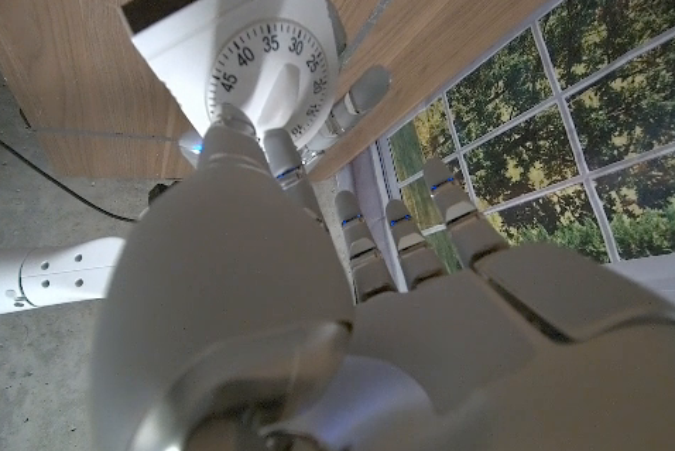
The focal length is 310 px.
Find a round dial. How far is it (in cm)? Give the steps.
Pixel: (271, 72)
Opposite edges: (216, 61), (326, 91)
Size in the image = √((326 − 216)² + (91 − 61)²) = 114 px
Actual size ≈ 5.8 cm
Distance = focal length × actual size / size in the image = 310 × 5.8 / 114 = 15.8 cm
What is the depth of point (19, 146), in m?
0.729
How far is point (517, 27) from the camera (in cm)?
56.2
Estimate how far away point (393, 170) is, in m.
0.849
